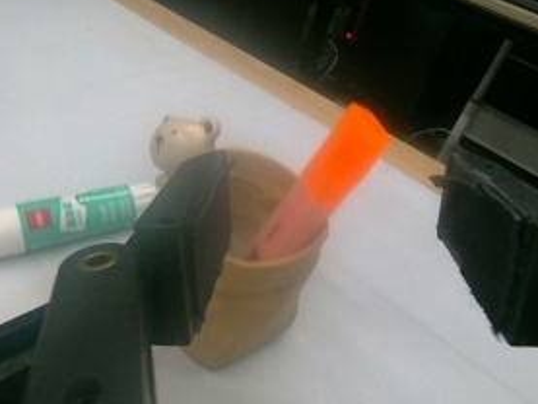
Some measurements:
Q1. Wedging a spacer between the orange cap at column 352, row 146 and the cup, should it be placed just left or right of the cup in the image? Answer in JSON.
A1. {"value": "right"}

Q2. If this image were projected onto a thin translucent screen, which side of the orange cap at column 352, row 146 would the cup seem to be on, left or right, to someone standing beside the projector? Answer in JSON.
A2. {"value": "left"}

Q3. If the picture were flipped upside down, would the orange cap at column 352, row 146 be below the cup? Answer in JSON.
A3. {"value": "yes"}

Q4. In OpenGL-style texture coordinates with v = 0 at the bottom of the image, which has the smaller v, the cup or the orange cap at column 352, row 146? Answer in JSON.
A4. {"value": "the cup"}

